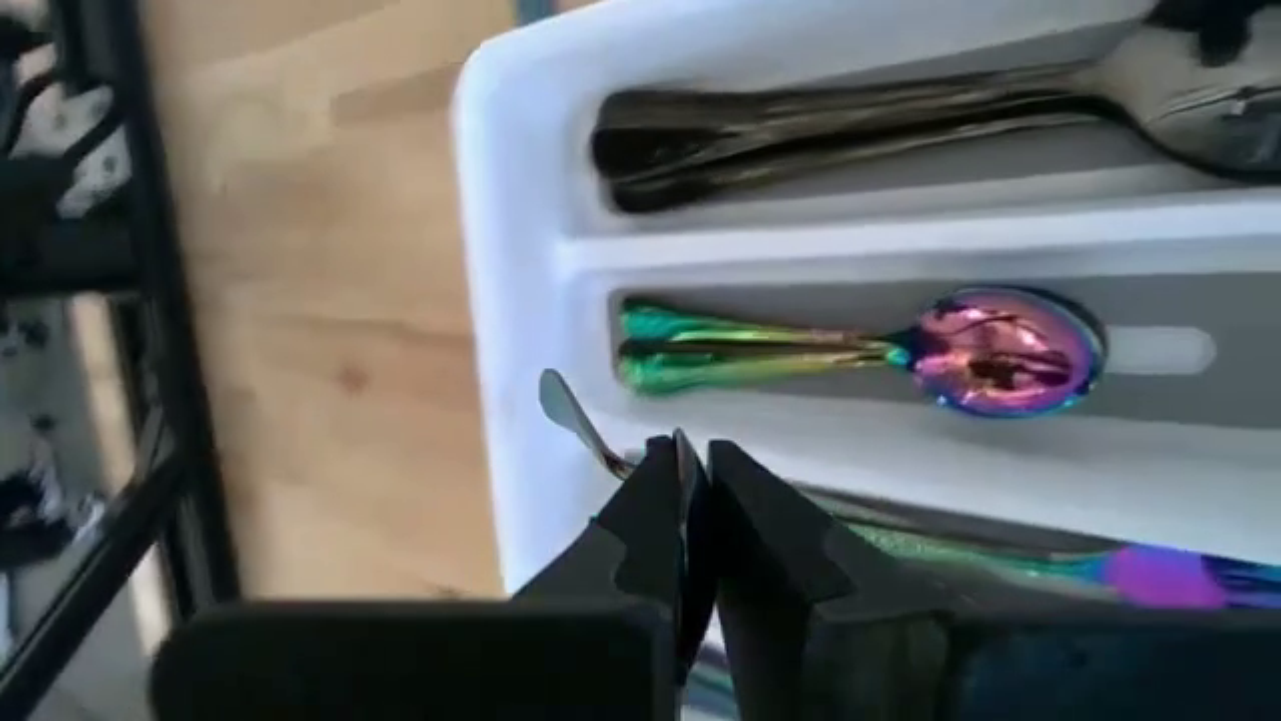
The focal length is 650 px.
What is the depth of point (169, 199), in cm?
38.1
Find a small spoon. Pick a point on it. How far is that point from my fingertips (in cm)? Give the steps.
Where the fingertips would meet: at (700, 468), depth ≈ 10.9 cm
Small spoon: at (1003, 351), depth ≈ 15.3 cm
Forward = object depth - fingertip depth = 15.3 - 10.9 = 4.4 cm
Right of the fingertips ≈ 7.6 cm
Down from the fingertips ≈ -2.0 cm
Distance = √(forward² + right² + down²) = √(4.4² + 7.6² + (-2.0)²) = 9.0 cm
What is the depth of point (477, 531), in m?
0.296
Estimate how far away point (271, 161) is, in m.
0.326
